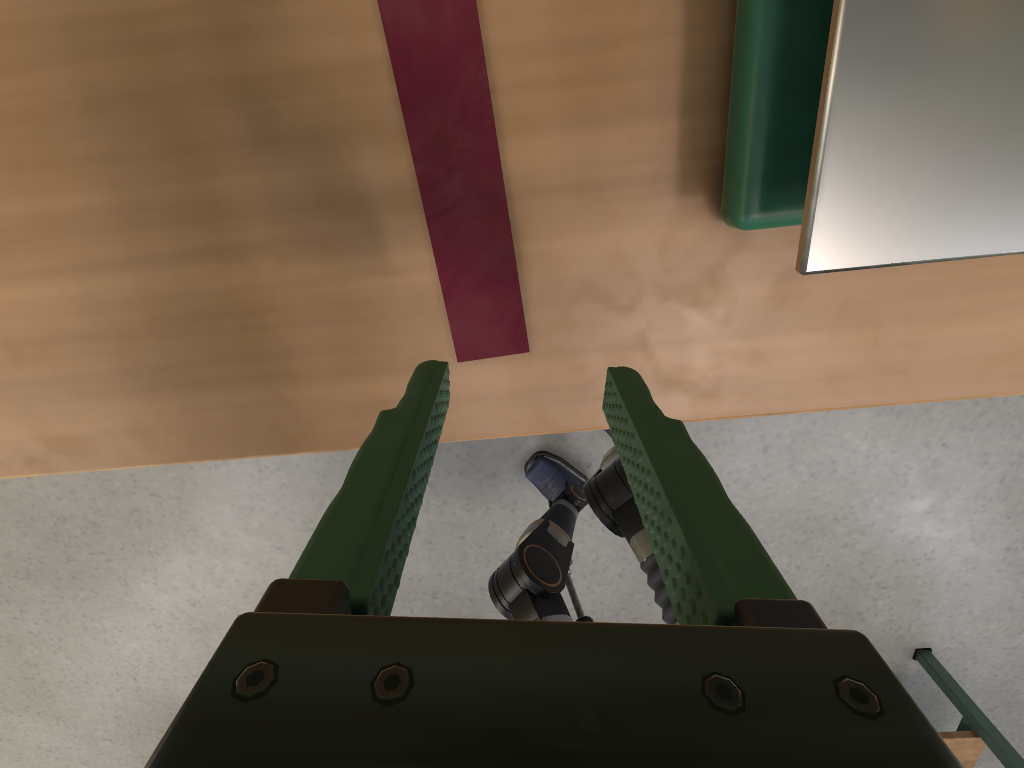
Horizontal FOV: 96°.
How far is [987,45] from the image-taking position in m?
0.139

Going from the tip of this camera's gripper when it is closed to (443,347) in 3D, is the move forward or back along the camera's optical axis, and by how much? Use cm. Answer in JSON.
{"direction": "forward", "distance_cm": 8.6}

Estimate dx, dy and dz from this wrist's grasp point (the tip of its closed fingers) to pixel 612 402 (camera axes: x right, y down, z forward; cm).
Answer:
(2.8, 0.6, -1.3)

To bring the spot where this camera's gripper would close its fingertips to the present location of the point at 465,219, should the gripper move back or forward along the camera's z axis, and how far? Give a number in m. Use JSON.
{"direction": "forward", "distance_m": 0.057}

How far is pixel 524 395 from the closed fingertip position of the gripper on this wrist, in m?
0.098

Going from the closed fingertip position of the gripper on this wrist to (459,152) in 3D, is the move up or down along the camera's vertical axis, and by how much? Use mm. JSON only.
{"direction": "up", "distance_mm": 106}

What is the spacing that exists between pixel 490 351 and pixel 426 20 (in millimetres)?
148

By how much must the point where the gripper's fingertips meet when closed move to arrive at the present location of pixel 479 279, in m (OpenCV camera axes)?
(-0.022, -0.053, 0.069)

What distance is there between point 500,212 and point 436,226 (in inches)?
1.26

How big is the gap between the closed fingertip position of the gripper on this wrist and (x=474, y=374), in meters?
0.096

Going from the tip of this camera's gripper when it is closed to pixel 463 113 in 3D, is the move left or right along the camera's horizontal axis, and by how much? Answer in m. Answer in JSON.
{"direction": "left", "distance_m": 0.027}

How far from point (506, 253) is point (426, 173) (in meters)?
0.052

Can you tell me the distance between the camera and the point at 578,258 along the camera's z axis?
234 mm

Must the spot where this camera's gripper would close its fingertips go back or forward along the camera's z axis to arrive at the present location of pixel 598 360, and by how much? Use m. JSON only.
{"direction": "forward", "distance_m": 0.088}

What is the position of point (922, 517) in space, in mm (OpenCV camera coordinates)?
(1203, 391, 1364)

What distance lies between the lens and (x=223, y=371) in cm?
26.2

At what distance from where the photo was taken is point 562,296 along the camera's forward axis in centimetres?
24.2

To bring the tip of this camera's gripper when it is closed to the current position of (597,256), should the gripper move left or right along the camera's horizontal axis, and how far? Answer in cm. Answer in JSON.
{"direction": "right", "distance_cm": 3.7}

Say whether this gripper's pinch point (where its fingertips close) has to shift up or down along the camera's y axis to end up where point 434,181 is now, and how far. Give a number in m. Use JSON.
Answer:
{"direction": "up", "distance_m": 0.095}

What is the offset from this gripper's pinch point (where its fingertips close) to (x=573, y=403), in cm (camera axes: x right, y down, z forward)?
(3.0, 1.1, 9.9)
